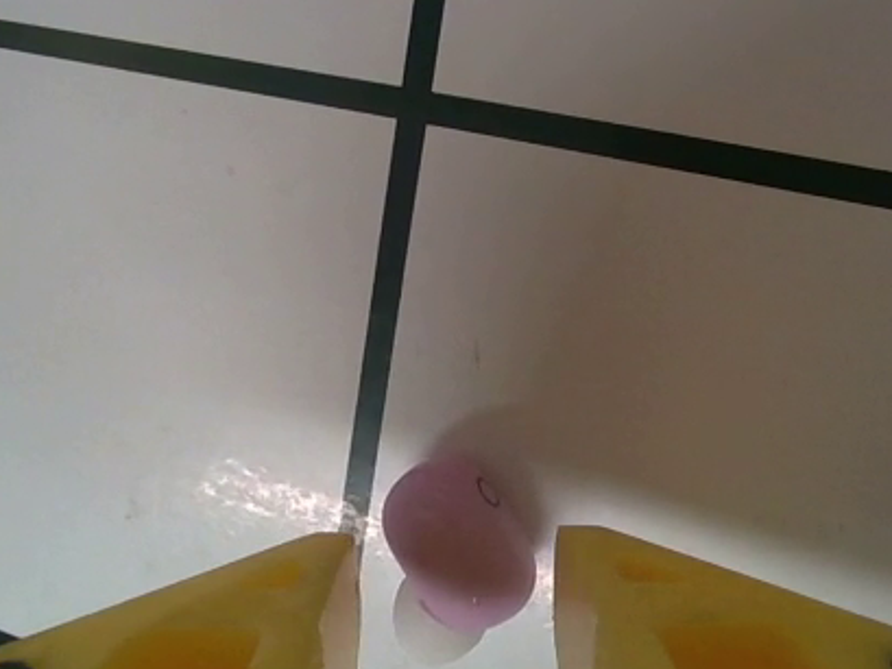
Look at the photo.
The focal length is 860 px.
Measured at the fingertips, my distance to the loose pink earbud seen at (456, 521) is 1.4 centimeters.
